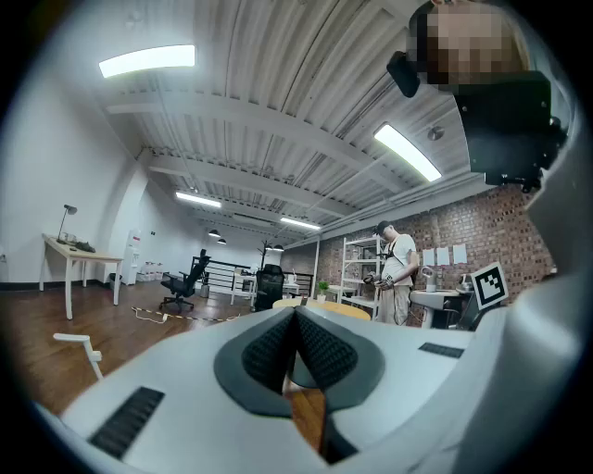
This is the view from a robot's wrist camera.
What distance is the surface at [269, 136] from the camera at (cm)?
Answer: 226.3 centimeters
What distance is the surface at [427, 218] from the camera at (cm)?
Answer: 252.4 centimeters
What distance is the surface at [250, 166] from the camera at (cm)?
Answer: 315.6 centimeters
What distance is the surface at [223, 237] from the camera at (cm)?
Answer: 638.1 centimeters
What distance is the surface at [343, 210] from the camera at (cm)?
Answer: 446.8 centimeters
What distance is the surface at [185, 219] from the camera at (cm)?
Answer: 588.8 centimeters
